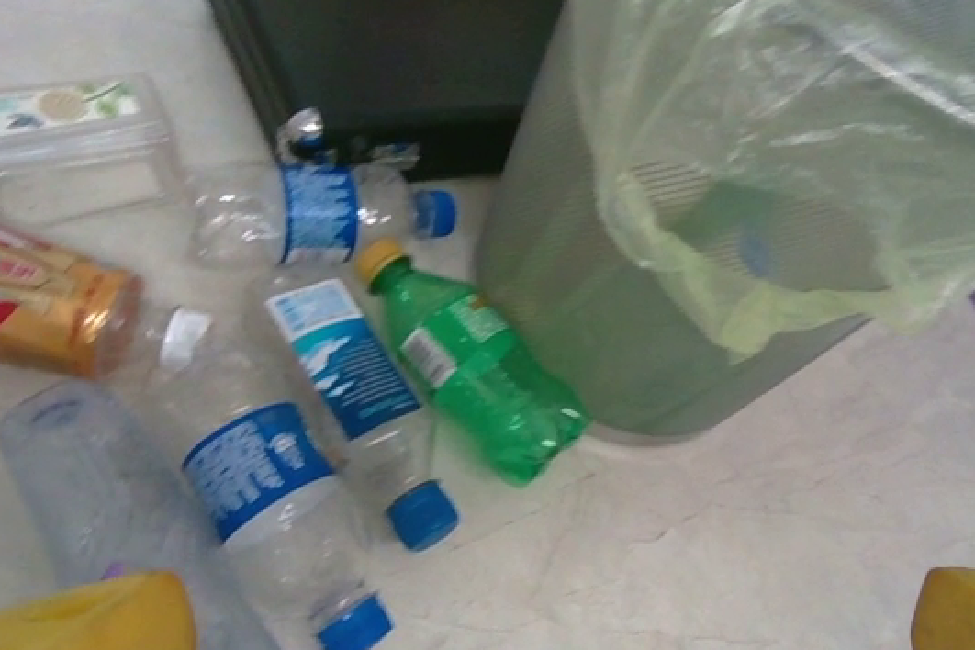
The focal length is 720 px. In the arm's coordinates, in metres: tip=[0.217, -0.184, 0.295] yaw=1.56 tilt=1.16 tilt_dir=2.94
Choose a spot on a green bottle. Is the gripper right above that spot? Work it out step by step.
Green bottle: at (474, 369)
Where the gripper would land: below the picture
Gap right in the picture ≈ 0.051 m
Gap up in the picture ≈ 0.193 m
Picture right, in the arm's axes = (cos(yaw), sin(yaw)) = (cos(1.56), sin(1.56)) = (0.011, 1.000)
Picture up, in the arm's axes = (-sin(yaw), cos(yaw)) = (-1.000, 0.011)
Move = gap right · picture right + gap up · picture up = 0.051 · (0.011, 1.000) + 0.193 · (-1.000, 0.011) = (-0.192, 0.053) m
Goal = tip + move = (0.217, -0.184) + (-0.192, 0.053) = (0.025, -0.131) m
Distance to move = √((-0.192)² + 0.053²) = 0.199 m
Lined up (within 0.02 m)? 0.199 ≥ 0.02, so no
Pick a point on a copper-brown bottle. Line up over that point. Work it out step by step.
Copper-brown bottle: at (43, 309)
Where the gripper would land: below the picture
Gap right in the picture ≈ -0.146 m
Gap up in the picture ≈ 0.175 m
Picture right, in the arm's axes = (cos(yaw), sin(yaw)) = (cos(1.56), sin(1.56)) = (0.011, 1.000)
Picture up, in the arm's axes = (-sin(yaw), cos(yaw)) = (-1.000, 0.011)
Move = gap right · picture right + gap up · picture up = -0.146 · (0.011, 1.000) + 0.175 · (-1.000, 0.011) = (-0.177, -0.144) m
Goal = tip + move = (0.217, -0.184) + (-0.177, -0.144) = (0.040, -0.328) m
Distance to move = √((-0.177)² + (-0.144)²) = 0.228 m
Lined up to begin with (within 0.02 m)? 0.228 ≥ 0.02, so no
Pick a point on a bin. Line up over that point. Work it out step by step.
Bin: at (557, 226)
Where the gripper would land: below the picture
Gap right in the picture ≈ 0.067 m
Gap up in the picture ≈ 0.237 m
Picture right, in the arm's axes = (cos(yaw), sin(yaw)) = (cos(1.56), sin(1.56)) = (0.011, 1.000)
Picture up, in the arm's axes = (-sin(yaw), cos(yaw)) = (-1.000, 0.011)
Move = gap right · picture right + gap up · picture up = 0.067 · (0.011, 1.000) + 0.237 · (-1.000, 0.011) = (-0.236, 0.070) m
Goal = tip + move = (0.217, -0.184) + (-0.236, 0.070) = (-0.019, -0.114) m
Distance to move = √((-0.236)² + 0.070²) = 0.246 m
Lined up to begin with (within 0.02 m)? 0.246 ≥ 0.02, so no
